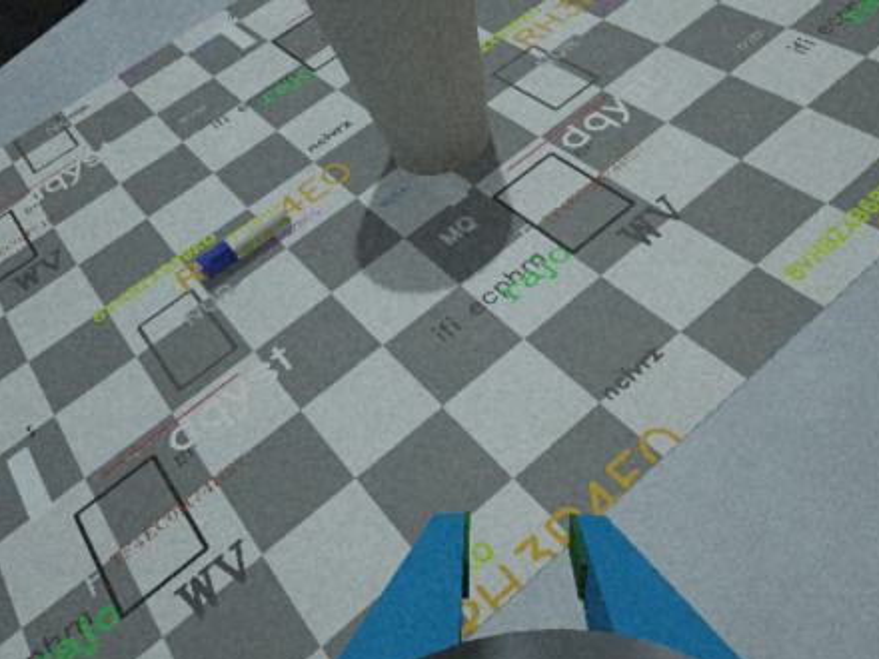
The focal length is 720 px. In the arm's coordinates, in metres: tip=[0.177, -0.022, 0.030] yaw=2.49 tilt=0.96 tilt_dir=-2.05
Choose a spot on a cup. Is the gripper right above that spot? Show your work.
Cup: pixel (414, 74)
Spot straight below the gripper: (561, 615)
Error right in the image ≈ -0.039 m
Error up in the image ≈ 0.189 m
Image right, in the arm's axes = (cos(yaw), sin(yaw)) = (cos(2.49), sin(2.49)) = (-0.795, 0.606)
Image up, in the arm's axes = (-sin(yaw), cos(yaw)) = (-0.606, -0.795)
Move = error right × image right + error up × image up = -0.039 × (-0.795, 0.606) + 0.189 × (-0.606, -0.795) = (-0.084, -0.174) m
Target = tip + move = (0.177, -0.022) + (-0.084, -0.174) = (0.093, -0.196) m
Distance to move = √((-0.084)² + (-0.174)²) = 0.193 m
Lined up (within 0.02 m)? 0.193 ≥ 0.02, so no
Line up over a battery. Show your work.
Battery: pixel (244, 240)
Spot straight below the gripper: (561, 615)
Error right in the image ≈ -0.129 m
Error up in the image ≈ 0.163 m
Image right, in the arm's axes = (cos(yaw), sin(yaw)) = (cos(2.49), sin(2.49)) = (-0.795, 0.606)
Image up, in the arm's axes = (-sin(yaw), cos(yaw)) = (-0.606, -0.795)
Move = error right × image right + error up × image up = -0.129 × (-0.795, 0.606) + 0.163 × (-0.606, -0.795) = (0.004, -0.208) m
Target = tip + move = (0.177, -0.022) + (0.004, -0.208) = (0.181, -0.230) m
Distance to move = √(0.004² + (-0.208)²) = 0.208 m
Lined up already (within 0.02 m)? 0.208 ≥ 0.02, so no
